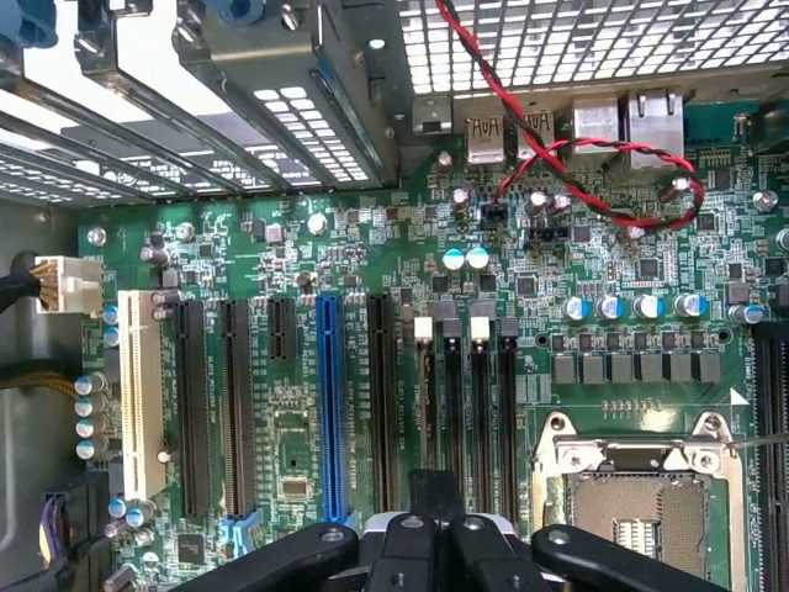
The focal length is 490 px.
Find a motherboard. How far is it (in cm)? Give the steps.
Position in the image: (322, 345)
Edge pixels: (84, 348), (757, 348)
Span in the image = 757 - 84 = 673 px
Physical span ≈ 27.7 cm
Distance = focal length * physical span / span in the image = 490 * 27.7 / 673 = 20.2 cm
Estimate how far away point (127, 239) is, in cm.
21.2
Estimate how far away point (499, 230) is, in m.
0.193
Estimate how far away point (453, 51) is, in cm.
13.2
